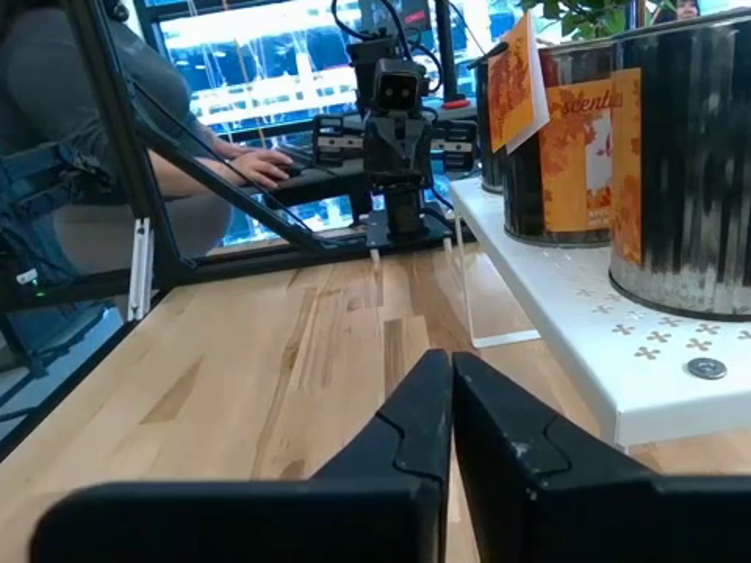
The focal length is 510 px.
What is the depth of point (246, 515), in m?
0.034
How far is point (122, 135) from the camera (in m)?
0.681
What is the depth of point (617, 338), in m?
0.166
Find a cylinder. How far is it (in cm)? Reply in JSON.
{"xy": [557, 179], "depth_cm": 23.8}
